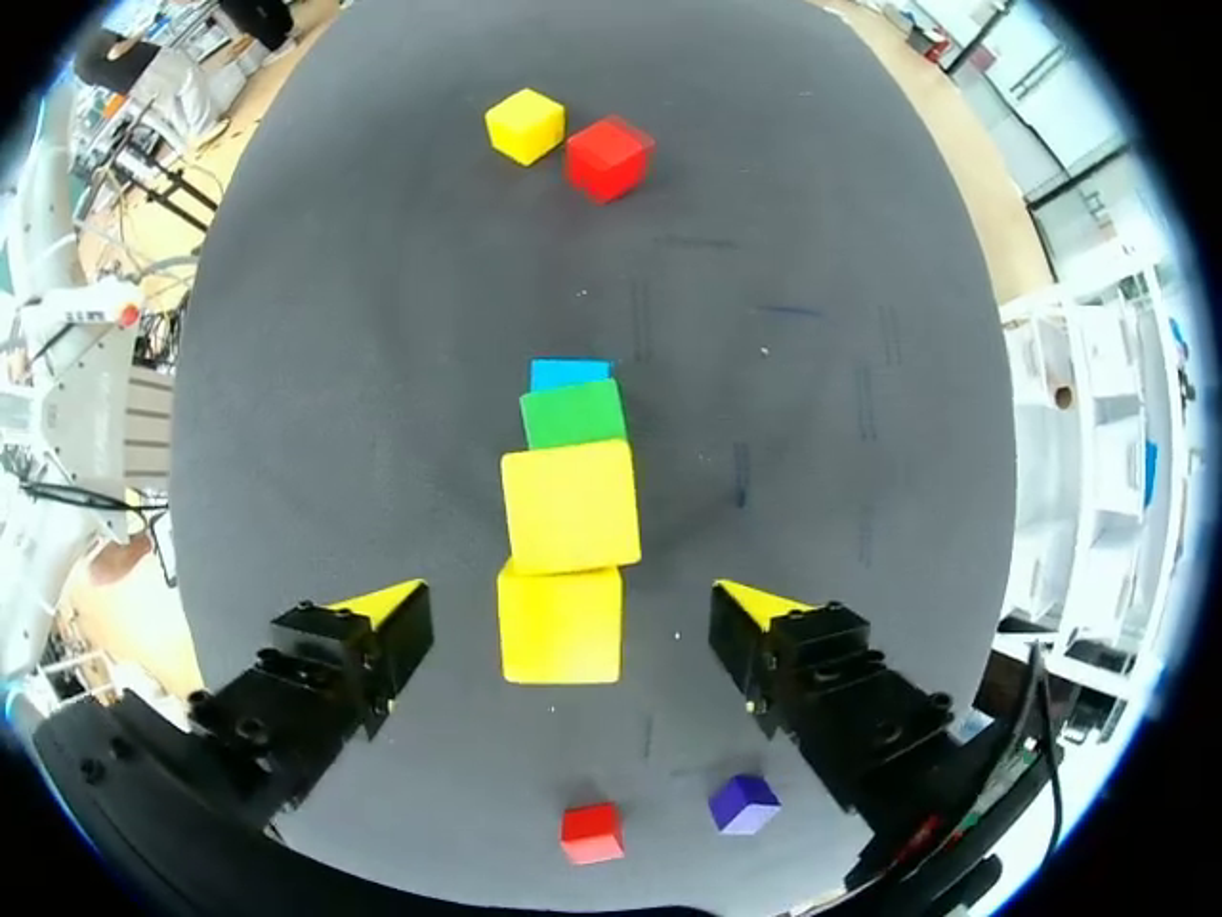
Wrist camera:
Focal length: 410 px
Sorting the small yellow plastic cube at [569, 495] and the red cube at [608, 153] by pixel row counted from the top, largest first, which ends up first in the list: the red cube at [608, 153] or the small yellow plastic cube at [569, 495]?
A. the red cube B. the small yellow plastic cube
B

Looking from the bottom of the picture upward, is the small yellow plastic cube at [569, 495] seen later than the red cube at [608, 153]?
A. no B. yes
A

